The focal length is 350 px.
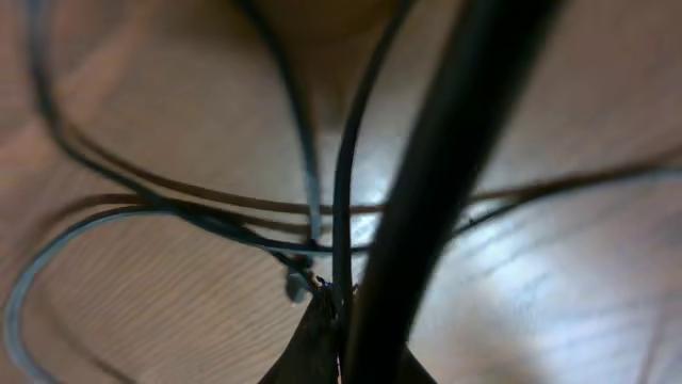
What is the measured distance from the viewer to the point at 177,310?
18.7 cm

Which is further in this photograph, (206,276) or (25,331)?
(25,331)

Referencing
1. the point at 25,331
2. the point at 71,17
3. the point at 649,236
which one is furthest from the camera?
the point at 25,331

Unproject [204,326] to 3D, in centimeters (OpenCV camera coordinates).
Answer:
(-7.5, 7.6, 19.2)

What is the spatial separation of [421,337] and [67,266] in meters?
0.19

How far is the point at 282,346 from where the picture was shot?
19.5 cm

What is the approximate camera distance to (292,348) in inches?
2.46

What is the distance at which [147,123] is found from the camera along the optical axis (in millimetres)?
137

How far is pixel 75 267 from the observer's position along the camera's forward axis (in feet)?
0.58

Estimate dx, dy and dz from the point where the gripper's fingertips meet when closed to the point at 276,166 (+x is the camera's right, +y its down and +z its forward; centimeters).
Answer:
(-2.5, -4.5, 4.8)

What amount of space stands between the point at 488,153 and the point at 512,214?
32 millimetres

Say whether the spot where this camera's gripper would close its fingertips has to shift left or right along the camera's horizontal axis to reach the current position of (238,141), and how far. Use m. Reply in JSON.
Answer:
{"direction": "left", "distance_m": 0.040}

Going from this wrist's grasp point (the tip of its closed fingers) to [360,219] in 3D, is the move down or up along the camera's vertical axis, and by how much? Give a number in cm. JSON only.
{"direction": "up", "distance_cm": 2.2}

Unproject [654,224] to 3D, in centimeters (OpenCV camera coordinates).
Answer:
(13.4, 1.4, 14.5)

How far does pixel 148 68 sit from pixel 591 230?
19.1 cm

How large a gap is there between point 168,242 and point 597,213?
7.56 inches

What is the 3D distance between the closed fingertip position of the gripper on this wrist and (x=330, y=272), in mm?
73

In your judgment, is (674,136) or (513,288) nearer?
(674,136)

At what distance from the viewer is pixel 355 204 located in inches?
5.86

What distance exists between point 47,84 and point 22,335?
16.6 centimetres

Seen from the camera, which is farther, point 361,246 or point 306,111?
point 361,246

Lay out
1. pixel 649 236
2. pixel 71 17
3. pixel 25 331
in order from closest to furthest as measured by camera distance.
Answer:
pixel 71 17 < pixel 649 236 < pixel 25 331

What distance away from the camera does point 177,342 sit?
20.0 centimetres

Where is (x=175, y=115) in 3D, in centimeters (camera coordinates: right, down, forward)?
(-6.4, -2.9, 13.5)

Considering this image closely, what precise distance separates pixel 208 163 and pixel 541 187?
0.14 meters

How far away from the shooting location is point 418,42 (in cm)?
11.7

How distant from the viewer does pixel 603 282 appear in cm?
16.1
